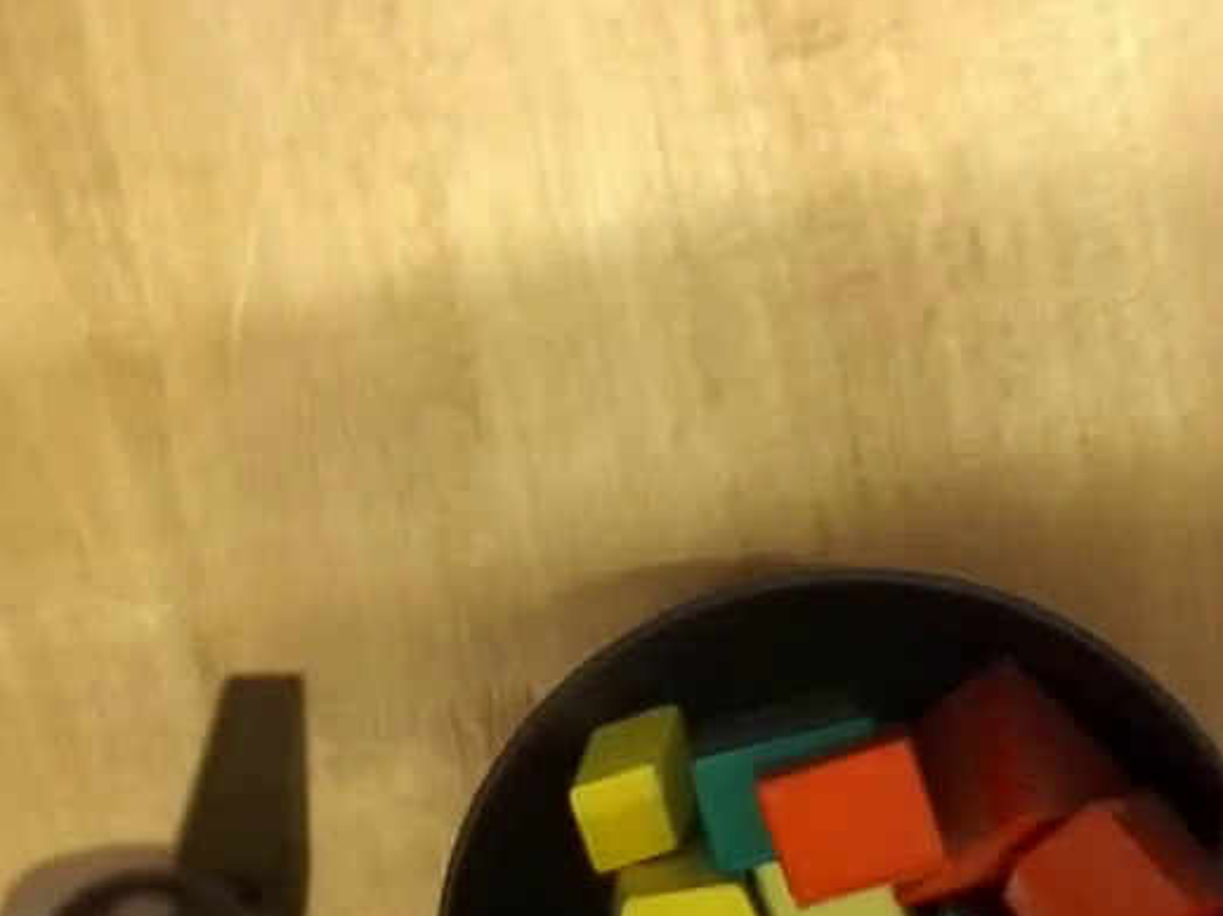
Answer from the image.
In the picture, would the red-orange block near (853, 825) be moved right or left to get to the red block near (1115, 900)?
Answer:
right
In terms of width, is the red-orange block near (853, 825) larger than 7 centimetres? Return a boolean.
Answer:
false
